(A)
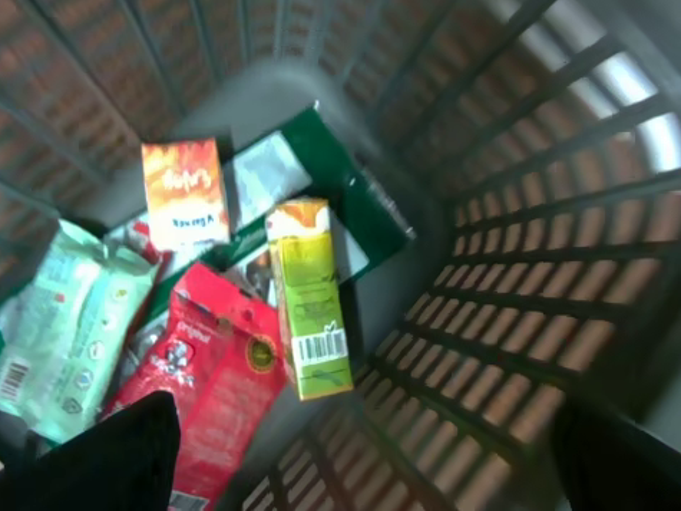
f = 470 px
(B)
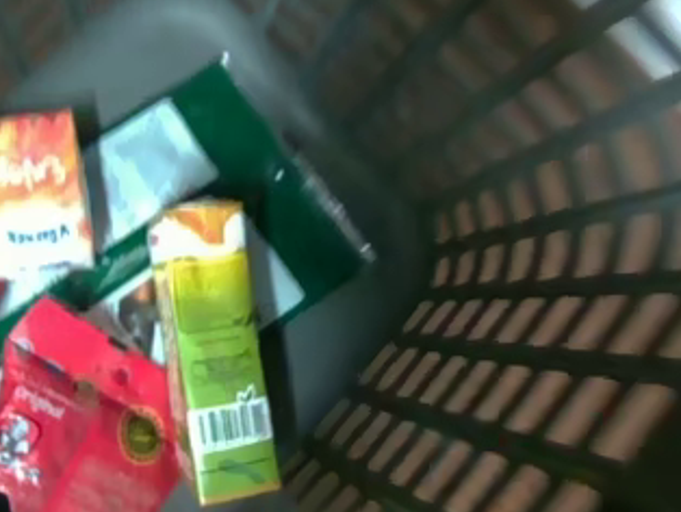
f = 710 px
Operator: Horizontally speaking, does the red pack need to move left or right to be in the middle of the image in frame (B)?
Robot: right
